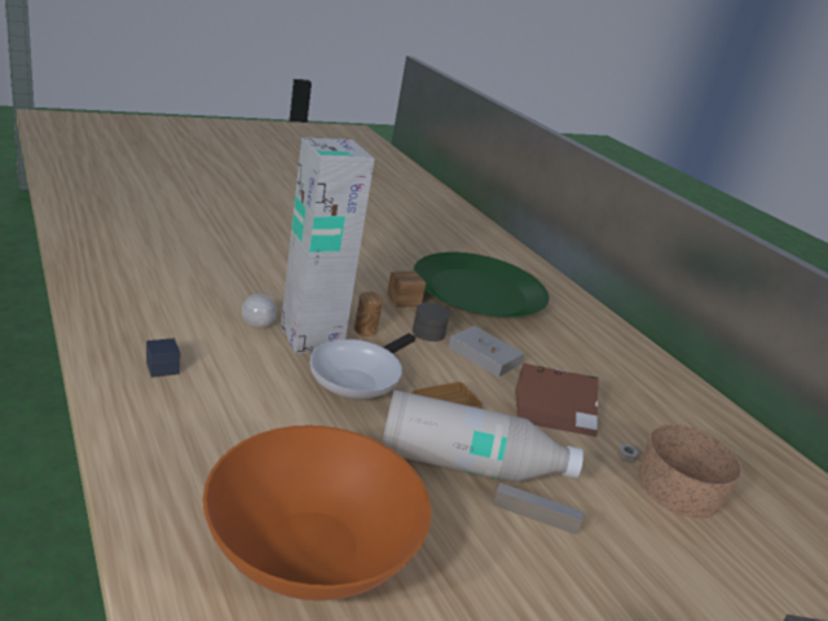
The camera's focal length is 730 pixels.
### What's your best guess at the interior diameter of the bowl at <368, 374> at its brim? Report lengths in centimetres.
10 centimeters.

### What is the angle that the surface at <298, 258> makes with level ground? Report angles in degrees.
90 deg.

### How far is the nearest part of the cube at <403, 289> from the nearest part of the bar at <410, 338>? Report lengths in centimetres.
8 centimeters.

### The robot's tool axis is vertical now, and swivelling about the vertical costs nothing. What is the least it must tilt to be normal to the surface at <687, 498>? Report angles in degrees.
85 deg.

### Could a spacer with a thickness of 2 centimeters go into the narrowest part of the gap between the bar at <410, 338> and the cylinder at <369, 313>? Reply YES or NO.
YES.

